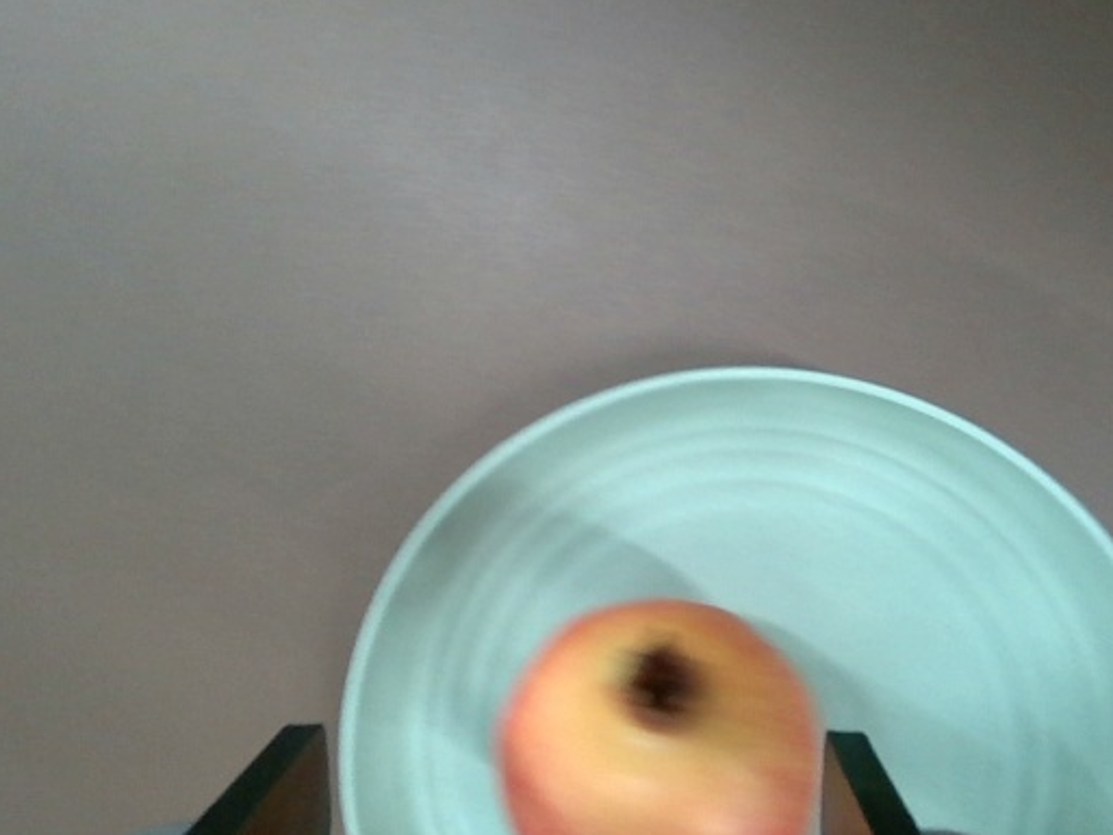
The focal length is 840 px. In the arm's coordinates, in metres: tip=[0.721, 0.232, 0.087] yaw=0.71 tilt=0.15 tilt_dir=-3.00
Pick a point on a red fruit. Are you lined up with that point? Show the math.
Red fruit: pixel (667, 799)
Going straight down, the gripper lands at: (607, 697)
Offset right in the image: about 0.015 m
Offset up in the image: about -0.019 m
Image right, in the arm's axes = (cos(yaw), sin(yaw)) = (cos(0.71), sin(0.71)) = (0.758, 0.652)
Image up, in the arm's axes = (-sin(yaw), cos(yaw)) = (-0.652, 0.758)
Move = offset right * image right + offset up * image up = 0.015 * (0.758, 0.652) + (-0.019) * (-0.652, 0.758) = (0.024, -0.005) m
New position = tip + move = (0.721, 0.232) + (0.024, -0.005) = (0.745, 0.227) m
Distance to move = sqrt(0.024^2 + (-0.005)^2) = 0.025 m
Lined up (within 0.02 m)? 0.025 >= 0.02, so no
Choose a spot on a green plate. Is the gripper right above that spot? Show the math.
Green plate: pixel (960, 573)
Going straight down, the gripper lands at: (607, 697)
Offset right in the image: about 0.091 m
Offset up in the image: about 0.020 m
Image right, in the arm's axes = (cos(yaw), sin(yaw)) = (cos(0.71), sin(0.71)) = (0.758, 0.652)
Image up, in the arm's axes = (-sin(yaw), cos(yaw)) = (-0.652, 0.758)
Move = offset right * image right + offset up * image up = 0.091 * (0.758, 0.652) + 0.020 * (-0.652, 0.758) = (0.056, 0.074) m
New position = tip + move = (0.721, 0.232) + (0.056, 0.074) = (0.777, 0.306) m
Distance to move = sqrt(0.056^2 + 0.074^2) = 0.093 m
Lined up (within 0.02 m)? 0.093 >= 0.02, so no
